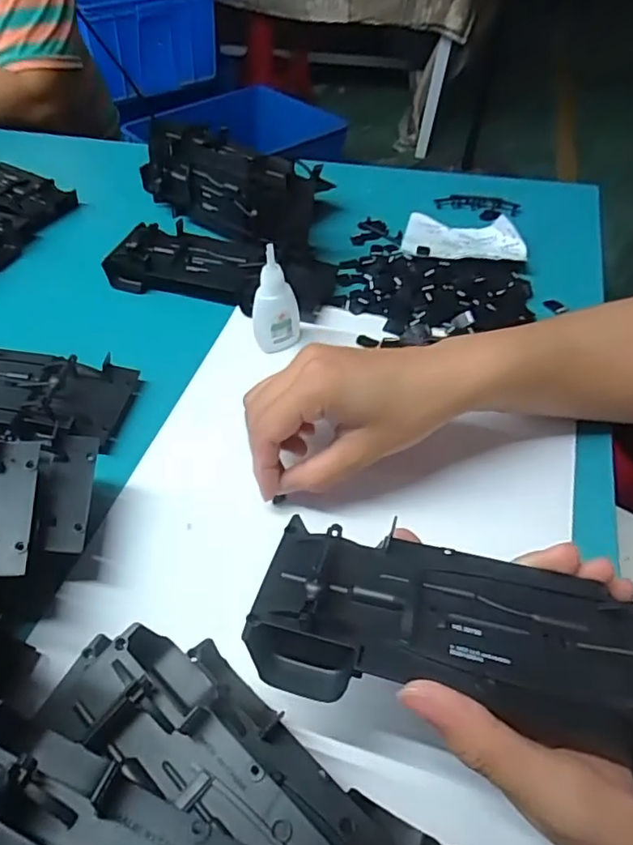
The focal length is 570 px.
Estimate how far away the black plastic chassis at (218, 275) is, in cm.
47.8
